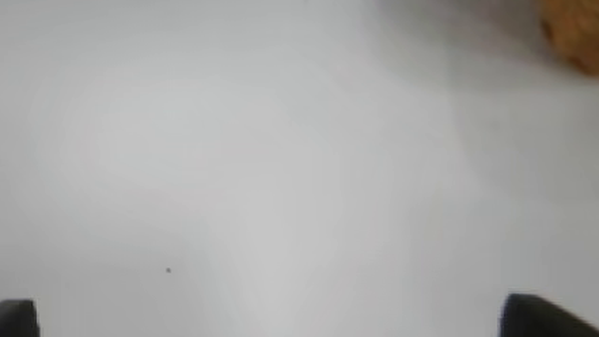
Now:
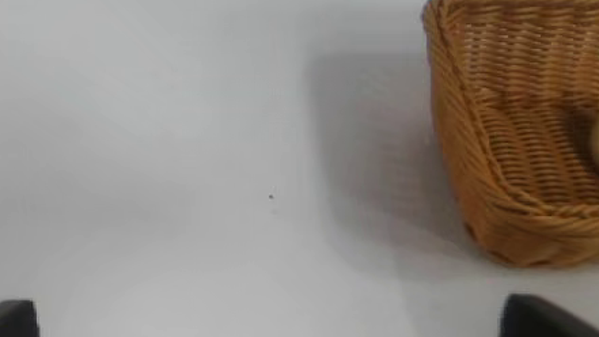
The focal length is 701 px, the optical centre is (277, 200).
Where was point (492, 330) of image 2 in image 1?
[556, 153]
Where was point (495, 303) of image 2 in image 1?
[564, 120]
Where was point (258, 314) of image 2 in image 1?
[284, 128]
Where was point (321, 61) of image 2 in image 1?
out of view
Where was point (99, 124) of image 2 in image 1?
out of view
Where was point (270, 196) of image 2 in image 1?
out of view
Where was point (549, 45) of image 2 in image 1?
out of view
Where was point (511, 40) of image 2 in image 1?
out of view
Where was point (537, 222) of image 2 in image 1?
out of view
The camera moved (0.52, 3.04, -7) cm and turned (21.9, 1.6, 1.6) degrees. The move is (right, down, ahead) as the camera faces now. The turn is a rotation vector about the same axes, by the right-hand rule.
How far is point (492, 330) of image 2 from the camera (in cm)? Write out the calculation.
Match in image 1: (556, 153)
Lens distortion: small
Corrected for the turn = (556, 153) rotated by (-21.9, -1.6, -1.6) degrees = (548, 420)
Shift in y = 420 - 330 = 90 px
Pixels from centre = 420 - 200 = 220 px
Depth = (focal length * move down - pixels from centre * move ahead) / shift = (701 * 3.04 - 220 * (-7)) / 90 = (2131.04 - (-1540)) / 90 = 3671.04 / 90 = 40.8 cm
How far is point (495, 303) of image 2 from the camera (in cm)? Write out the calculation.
Match in image 1: (564, 120)
Lens distortion: small
Corrected for the turn = (564, 120) rotated by (-21.9, -1.6, -1.6) degrees = (550, 384)
Shift in y = 384 - 303 = 81 px
Pixels from centre = 384 - 200 = 184 px
Depth = (focal length * move down - pixels from centre * move ahead) / shift = (701 * 3.04 - 184 * (-7)) / 81 = (2131.04 - (-1288)) / 81 = 3419.04 / 81 = 42.2 cm
